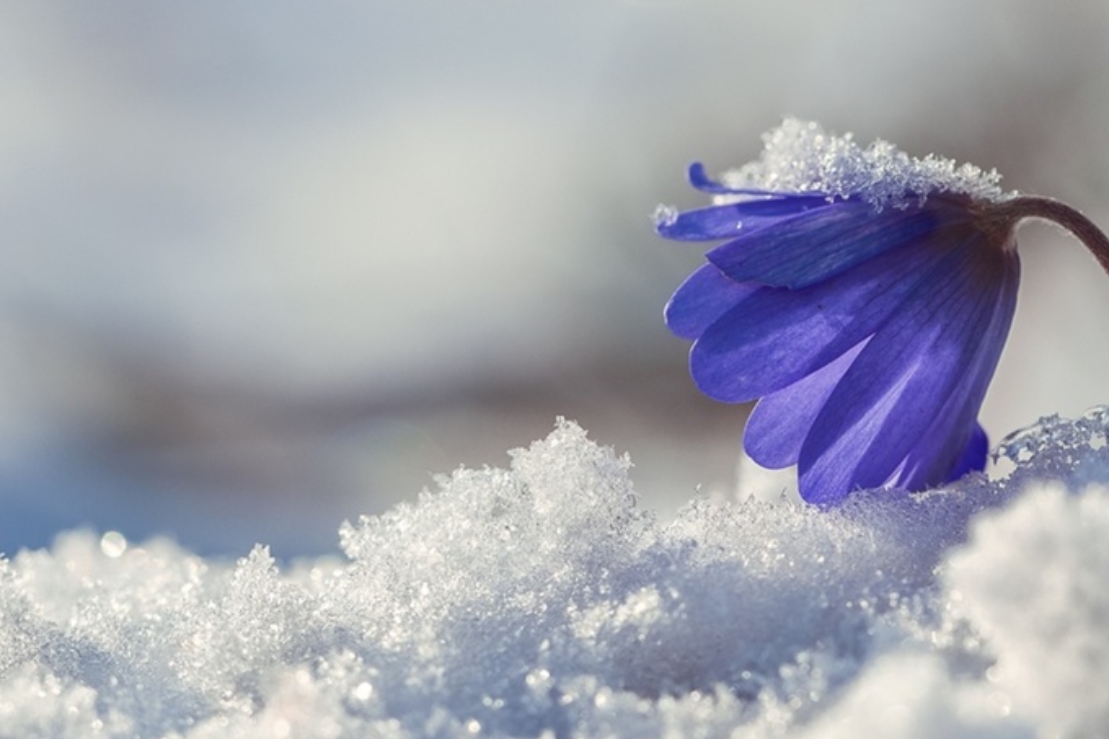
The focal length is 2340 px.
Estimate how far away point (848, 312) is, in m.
0.12
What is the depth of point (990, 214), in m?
0.12
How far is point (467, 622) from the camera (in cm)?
10.6
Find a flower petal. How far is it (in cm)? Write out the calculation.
Location: (811, 322)
Edge pixels: (692, 377), (961, 250)
Span in pixels = sqrt((961 - 692)^2 + (377 - 250)^2) = 297 px
True span ≈ 1.5 cm
Distance = focal length * true span / span in pixels = 2340 * 1.5 / 297 = 11.8 cm
